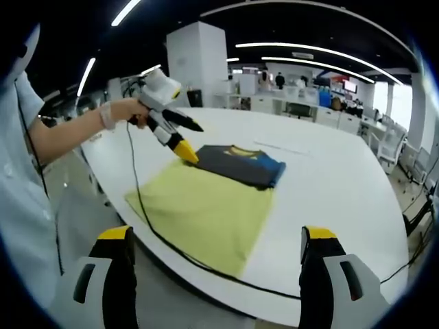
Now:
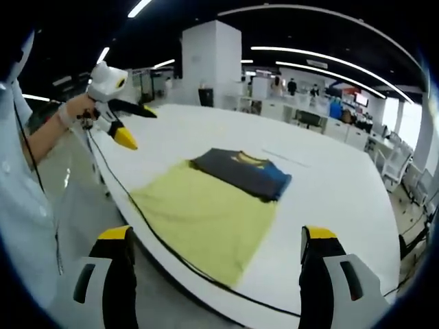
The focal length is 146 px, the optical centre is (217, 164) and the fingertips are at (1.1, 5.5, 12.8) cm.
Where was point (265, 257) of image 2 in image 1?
[266, 244]
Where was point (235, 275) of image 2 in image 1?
[238, 265]
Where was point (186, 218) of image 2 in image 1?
[184, 213]
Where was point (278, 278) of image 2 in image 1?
[282, 264]
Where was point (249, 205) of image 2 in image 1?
[245, 195]
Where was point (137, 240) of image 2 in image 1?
[138, 241]
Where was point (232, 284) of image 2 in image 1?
[236, 274]
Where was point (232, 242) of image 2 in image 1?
[231, 232]
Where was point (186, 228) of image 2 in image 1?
[185, 223]
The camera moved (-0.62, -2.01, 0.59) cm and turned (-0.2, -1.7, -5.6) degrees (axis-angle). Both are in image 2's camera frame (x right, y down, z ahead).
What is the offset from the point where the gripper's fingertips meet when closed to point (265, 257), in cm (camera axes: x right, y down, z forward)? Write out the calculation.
In image 1: (266, 244)
Lens distortion: too large to triangulate
Estimated depth ≈ 23.6 cm
Right of the camera ≈ 9.5 cm
Down from the camera ≈ 18.5 cm
From the fingertips = (right, down, depth) − fingertips = (9.5, 18.5, 23.6) − (1.1, 5.5, 12.8) = (8.4, 13.0, 10.8) cm
Between the fingers? no
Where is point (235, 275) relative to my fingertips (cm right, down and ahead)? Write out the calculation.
In image 1: (238, 265)
Lens distortion: too large to triangulate
Estimated depth ≈ 20.7 cm
Right of the camera ≈ 3.4 cm
Down from the camera ≈ 20.3 cm
From the fingertips = (right, down, depth) − fingertips = (3.4, 20.3, 20.7) − (1.1, 5.5, 12.8) = (2.3, 14.8, 7.9) cm
Between the fingers? no
